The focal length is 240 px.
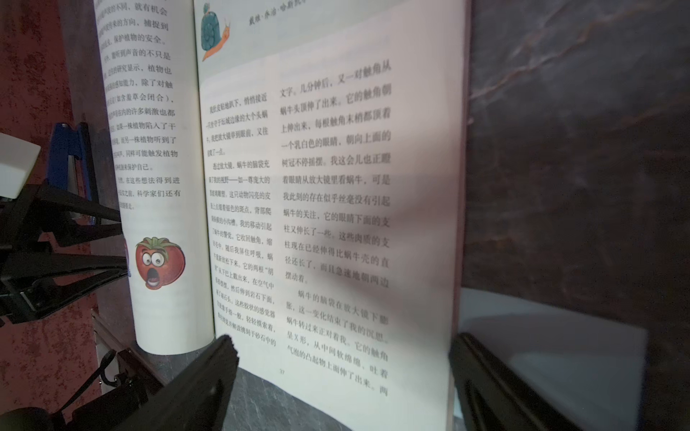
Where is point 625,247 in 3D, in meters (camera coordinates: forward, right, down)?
(0.069, 0.082, 0.010)

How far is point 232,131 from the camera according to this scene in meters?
0.156

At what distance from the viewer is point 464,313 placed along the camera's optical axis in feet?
0.313

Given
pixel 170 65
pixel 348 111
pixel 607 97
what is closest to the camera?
pixel 607 97

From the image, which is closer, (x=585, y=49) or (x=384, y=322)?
(x=585, y=49)

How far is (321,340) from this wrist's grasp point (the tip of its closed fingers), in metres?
0.045

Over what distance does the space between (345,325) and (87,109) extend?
514 mm

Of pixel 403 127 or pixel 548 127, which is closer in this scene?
pixel 548 127

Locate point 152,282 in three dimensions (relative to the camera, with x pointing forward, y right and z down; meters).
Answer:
(0.183, -0.142, 0.050)

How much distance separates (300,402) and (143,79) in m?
0.227

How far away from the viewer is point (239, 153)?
0.154 meters

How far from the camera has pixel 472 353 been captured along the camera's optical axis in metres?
0.084

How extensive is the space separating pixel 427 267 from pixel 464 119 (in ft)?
0.183

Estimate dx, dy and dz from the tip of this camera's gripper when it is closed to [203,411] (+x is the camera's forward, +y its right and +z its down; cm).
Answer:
(-1.5, -4.6, 1.1)

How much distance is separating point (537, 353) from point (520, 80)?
0.283 feet

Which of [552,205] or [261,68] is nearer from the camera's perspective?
[552,205]

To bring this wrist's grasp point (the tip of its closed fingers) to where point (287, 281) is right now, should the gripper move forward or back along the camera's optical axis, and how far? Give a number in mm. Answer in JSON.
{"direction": "forward", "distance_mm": 48}

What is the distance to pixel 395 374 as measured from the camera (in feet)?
0.376

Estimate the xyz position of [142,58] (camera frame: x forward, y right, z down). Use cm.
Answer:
(16.3, -13.3, -9.7)

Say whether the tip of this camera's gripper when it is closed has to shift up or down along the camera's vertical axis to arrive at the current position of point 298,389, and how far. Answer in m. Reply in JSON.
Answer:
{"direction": "down", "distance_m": 0.054}

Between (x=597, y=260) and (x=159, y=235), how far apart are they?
0.771 feet

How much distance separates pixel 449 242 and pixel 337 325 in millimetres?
71

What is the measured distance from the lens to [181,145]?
174mm

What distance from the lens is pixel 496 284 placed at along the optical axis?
0.089m

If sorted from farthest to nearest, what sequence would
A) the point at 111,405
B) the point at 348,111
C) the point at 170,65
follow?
the point at 111,405 → the point at 170,65 → the point at 348,111

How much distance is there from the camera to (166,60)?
167 mm

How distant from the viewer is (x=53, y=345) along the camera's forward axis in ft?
1.532
